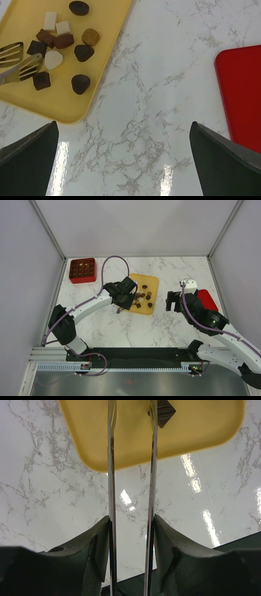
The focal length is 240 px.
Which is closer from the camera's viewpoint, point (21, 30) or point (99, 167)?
point (99, 167)

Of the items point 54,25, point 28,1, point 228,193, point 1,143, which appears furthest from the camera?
point 28,1

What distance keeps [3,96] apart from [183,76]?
1.034 feet

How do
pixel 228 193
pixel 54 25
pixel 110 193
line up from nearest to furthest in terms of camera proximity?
pixel 228 193
pixel 110 193
pixel 54 25

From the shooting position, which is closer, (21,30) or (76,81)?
(76,81)

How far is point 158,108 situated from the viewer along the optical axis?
400mm

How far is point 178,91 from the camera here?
1.330 feet

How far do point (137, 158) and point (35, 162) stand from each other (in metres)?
0.284

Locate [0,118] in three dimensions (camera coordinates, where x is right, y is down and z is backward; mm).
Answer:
(-226, 36, -409)

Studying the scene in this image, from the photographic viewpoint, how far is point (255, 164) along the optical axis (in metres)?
0.083

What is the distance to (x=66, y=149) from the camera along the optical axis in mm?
392

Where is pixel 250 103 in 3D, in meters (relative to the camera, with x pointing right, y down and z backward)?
(0.193, 0.009, -0.388)

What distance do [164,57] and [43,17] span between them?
241 millimetres

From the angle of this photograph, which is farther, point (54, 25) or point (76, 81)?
point (54, 25)

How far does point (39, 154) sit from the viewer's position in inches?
4.65

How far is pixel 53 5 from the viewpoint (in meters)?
0.452

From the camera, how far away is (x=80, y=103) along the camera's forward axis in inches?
15.96

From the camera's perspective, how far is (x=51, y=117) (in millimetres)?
402

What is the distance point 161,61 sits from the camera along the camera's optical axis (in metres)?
0.419

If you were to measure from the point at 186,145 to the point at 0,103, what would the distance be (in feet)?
1.074

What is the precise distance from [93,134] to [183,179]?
0.159 metres

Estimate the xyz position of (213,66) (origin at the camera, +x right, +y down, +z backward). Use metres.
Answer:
(0.142, -0.055, -0.413)

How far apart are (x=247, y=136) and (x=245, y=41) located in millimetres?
168
